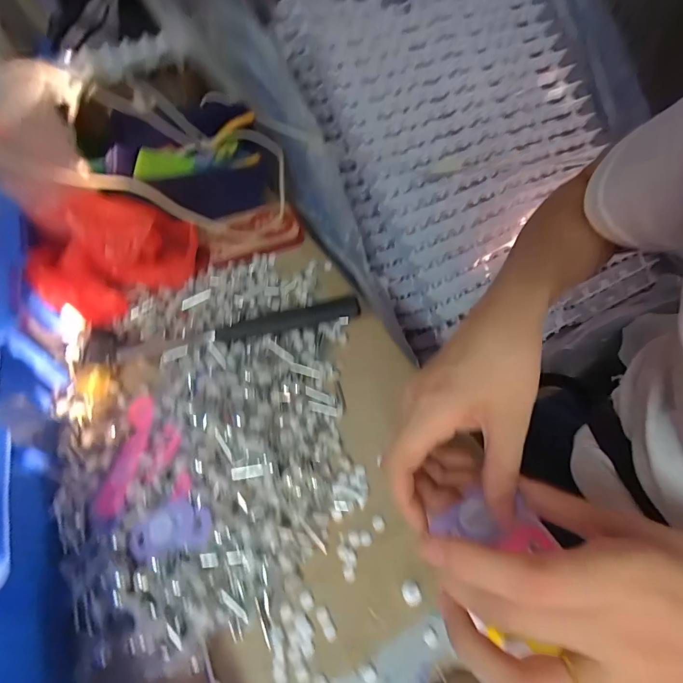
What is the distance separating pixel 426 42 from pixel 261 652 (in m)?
0.87

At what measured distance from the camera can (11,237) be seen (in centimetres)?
31.5

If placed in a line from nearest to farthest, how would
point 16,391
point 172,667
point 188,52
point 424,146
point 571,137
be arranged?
point 172,667 < point 16,391 < point 188,52 < point 424,146 < point 571,137

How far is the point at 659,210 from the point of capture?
0.23 meters

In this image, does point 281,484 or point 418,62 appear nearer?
point 281,484

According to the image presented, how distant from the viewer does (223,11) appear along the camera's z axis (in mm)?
475

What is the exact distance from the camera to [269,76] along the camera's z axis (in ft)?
1.70

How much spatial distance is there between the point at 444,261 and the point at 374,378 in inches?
14.13

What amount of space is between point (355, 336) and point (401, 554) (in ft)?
0.57

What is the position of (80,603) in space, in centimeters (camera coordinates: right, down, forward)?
(-16.4, 16.5, 24.0)

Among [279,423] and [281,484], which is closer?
[281,484]

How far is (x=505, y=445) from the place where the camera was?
0.660ft

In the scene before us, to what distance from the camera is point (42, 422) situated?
31.0cm

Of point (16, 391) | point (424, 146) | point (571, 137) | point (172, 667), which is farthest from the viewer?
point (571, 137)

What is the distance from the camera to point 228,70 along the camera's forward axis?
0.49m

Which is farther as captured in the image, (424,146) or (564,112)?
(564,112)

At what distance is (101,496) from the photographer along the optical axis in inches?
10.89

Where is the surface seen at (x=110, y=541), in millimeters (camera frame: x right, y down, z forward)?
(-153, 132, 253)

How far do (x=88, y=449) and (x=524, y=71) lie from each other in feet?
2.99

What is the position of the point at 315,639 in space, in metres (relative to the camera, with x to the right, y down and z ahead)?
(-0.016, 0.179, 0.229)

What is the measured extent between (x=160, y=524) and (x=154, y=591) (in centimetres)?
3.8

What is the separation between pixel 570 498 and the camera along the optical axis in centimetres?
19.9

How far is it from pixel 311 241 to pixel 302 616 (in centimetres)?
35.6
